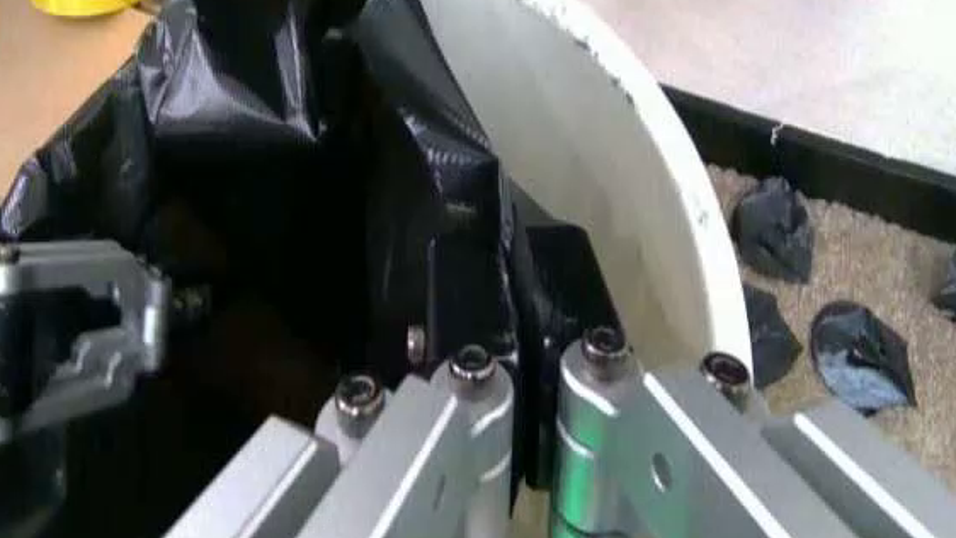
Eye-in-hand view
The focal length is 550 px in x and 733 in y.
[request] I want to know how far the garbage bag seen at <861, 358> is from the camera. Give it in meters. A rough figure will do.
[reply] Around 0.41 meters
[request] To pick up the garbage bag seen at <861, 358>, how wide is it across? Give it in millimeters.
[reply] Around 65 millimeters
